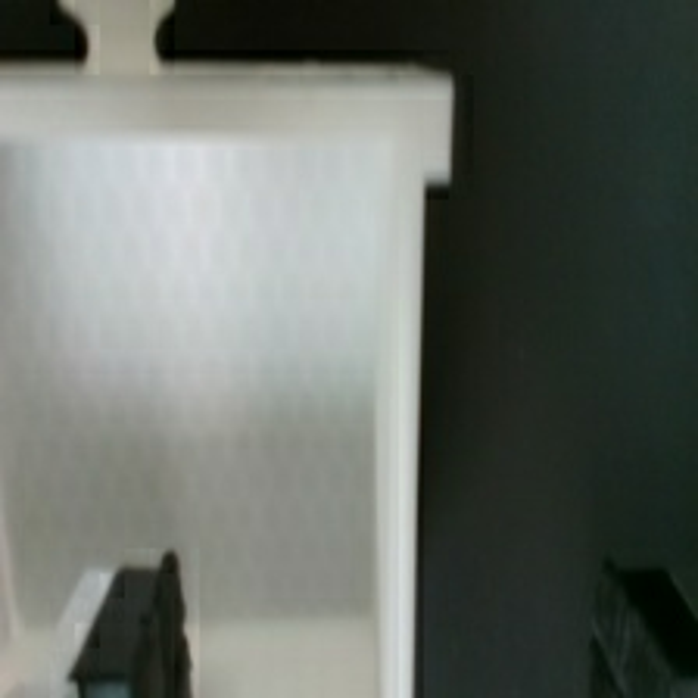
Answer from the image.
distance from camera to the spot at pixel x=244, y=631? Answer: That's 13.3 cm.
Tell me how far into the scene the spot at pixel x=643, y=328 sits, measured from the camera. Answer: Its depth is about 12.3 cm.
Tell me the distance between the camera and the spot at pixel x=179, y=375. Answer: Roughly 12.1 cm.
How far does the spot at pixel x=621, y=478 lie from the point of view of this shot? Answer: 13.1 cm.
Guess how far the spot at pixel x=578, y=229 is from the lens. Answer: Estimated at 11.8 cm.
